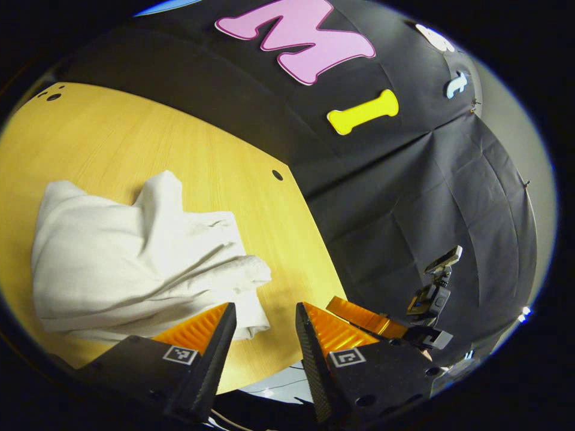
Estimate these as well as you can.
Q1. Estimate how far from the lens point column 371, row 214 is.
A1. 1001 millimetres.

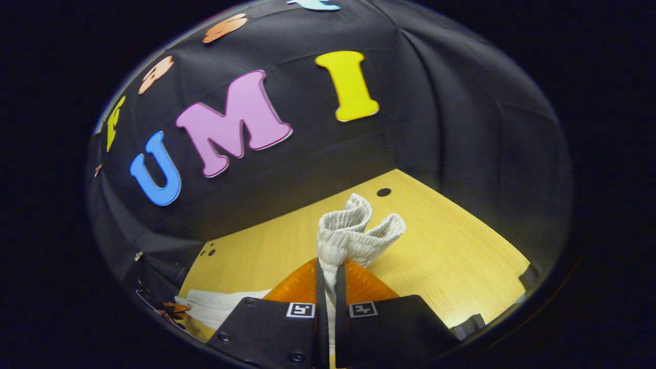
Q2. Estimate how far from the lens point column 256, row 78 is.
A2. 384 millimetres.

